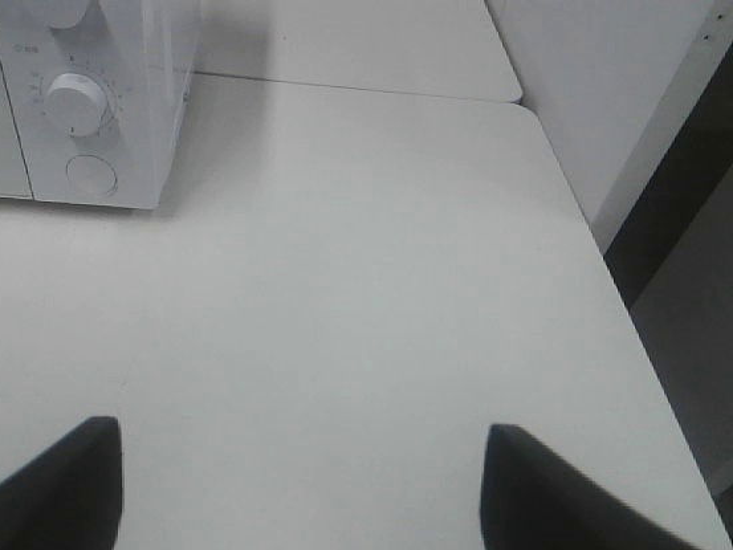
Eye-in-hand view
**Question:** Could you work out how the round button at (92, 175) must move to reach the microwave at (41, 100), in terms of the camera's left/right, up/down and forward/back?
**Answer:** 17 millimeters to the left, then 41 millimeters up, then 47 millimeters back

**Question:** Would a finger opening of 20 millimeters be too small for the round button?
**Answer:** Yes

